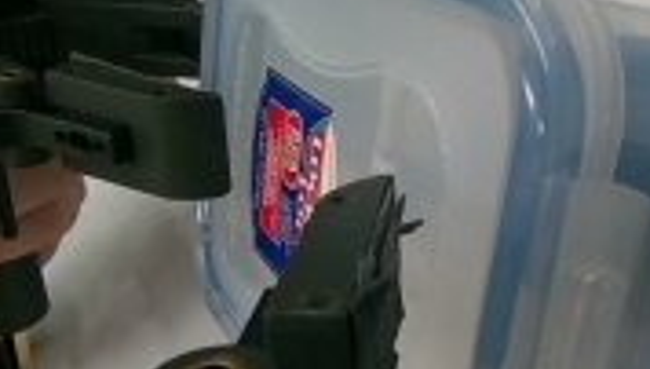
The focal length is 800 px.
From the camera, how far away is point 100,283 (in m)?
0.35

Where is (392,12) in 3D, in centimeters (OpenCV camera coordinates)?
(1.0, -2.5, 11.7)

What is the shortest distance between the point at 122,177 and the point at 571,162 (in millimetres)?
122

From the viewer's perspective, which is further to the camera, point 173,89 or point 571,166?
point 173,89

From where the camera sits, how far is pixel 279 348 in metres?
0.07

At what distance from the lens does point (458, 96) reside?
96 millimetres

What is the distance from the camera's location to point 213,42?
0.659 ft

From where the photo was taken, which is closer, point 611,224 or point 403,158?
point 611,224

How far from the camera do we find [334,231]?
85 mm

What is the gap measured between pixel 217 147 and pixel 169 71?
0.07 metres

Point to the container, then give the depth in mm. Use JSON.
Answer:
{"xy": [469, 213], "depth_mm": 93}

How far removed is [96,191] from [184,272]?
119 mm

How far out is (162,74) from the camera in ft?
0.78

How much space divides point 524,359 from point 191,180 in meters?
0.10

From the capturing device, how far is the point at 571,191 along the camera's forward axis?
3.27 inches

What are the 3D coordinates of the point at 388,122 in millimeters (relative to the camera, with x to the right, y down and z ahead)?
(10, -9, 121)

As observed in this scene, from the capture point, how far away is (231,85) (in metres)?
0.20

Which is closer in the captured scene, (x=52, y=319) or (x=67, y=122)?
(x=67, y=122)
